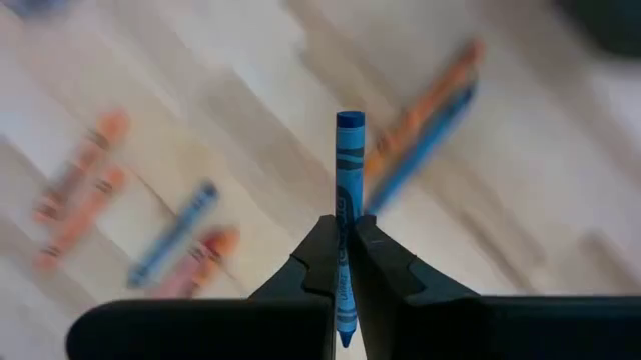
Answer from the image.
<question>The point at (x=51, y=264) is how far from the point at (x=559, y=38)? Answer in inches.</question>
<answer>~13.1in</answer>
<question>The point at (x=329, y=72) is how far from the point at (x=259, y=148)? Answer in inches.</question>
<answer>~2.3in</answer>
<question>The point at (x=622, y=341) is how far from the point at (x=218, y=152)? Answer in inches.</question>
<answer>~7.3in</answer>
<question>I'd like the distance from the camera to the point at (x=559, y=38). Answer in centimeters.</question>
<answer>~16.2cm</answer>
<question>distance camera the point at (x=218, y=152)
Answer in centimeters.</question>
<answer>~19.2cm</answer>
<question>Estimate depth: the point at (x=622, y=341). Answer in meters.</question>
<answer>~0.037m</answer>
